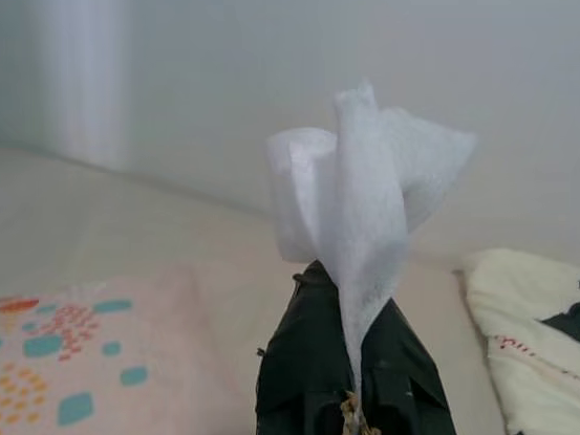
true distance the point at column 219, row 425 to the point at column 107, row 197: 66.6 centimeters
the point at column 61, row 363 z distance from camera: 36.5 centimeters
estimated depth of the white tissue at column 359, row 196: 7.3 centimeters
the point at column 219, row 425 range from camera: 37.2 centimeters
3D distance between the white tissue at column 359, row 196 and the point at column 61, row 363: 38.0 centimeters
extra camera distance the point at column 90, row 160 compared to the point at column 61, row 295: 56.9 centimeters
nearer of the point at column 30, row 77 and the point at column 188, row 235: The point at column 188, row 235
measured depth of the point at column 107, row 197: 90.8 centimeters
